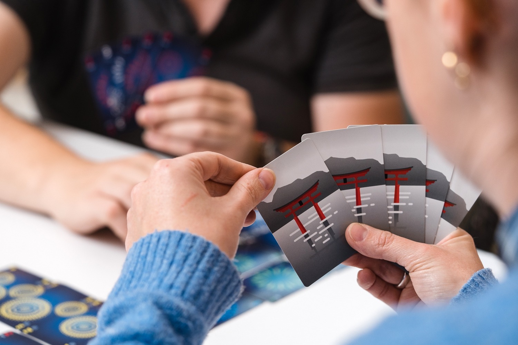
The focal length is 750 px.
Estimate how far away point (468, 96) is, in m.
0.42
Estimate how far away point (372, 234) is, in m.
0.53
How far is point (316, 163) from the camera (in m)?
0.52
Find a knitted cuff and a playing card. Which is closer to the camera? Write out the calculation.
Knitted cuff: pixel (181, 272), depth ≈ 44.0 cm
Playing card: pixel (307, 212), depth ≈ 52.5 cm
Compare the depths: 44.0 < 52.5
Closer: knitted cuff
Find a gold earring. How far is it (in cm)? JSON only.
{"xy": [457, 69], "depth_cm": 41.6}
